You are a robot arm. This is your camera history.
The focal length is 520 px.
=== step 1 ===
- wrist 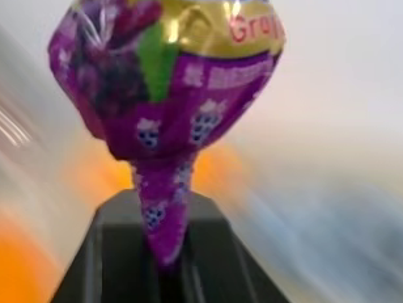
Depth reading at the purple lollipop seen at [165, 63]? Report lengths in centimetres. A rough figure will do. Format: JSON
{"result_cm": 6}
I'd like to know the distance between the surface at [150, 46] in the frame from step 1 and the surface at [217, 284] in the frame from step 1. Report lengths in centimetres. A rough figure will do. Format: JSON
{"result_cm": 3}
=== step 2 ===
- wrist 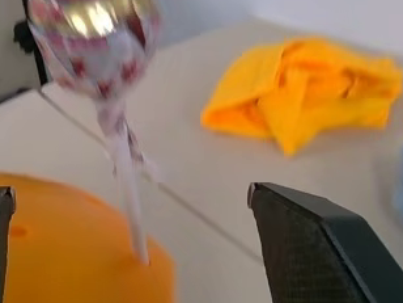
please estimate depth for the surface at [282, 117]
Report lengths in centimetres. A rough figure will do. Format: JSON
{"result_cm": 50}
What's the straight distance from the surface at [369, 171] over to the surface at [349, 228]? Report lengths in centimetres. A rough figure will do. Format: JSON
{"result_cm": 44}
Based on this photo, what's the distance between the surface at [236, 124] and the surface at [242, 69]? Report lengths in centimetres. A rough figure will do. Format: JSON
{"result_cm": 6}
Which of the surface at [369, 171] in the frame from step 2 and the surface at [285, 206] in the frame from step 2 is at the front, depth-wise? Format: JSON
{"result": "surface at [285, 206] in the frame from step 2"}
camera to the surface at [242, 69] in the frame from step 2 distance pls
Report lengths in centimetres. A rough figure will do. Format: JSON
{"result_cm": 56}
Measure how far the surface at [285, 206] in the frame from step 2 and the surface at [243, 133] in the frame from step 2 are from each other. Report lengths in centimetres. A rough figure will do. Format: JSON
{"result_cm": 45}
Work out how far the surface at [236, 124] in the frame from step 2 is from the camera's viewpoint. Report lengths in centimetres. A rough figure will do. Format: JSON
{"result_cm": 53}
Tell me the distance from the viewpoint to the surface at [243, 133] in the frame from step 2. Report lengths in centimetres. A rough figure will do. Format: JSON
{"result_cm": 54}
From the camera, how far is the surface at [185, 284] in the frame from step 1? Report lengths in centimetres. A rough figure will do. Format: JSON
{"result_cm": 7}
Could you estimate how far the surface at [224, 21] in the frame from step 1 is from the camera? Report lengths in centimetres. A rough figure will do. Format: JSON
{"result_cm": 7}
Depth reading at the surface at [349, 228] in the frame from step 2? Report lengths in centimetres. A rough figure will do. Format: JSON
{"result_cm": 8}
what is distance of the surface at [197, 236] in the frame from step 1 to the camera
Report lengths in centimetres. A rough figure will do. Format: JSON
{"result_cm": 7}
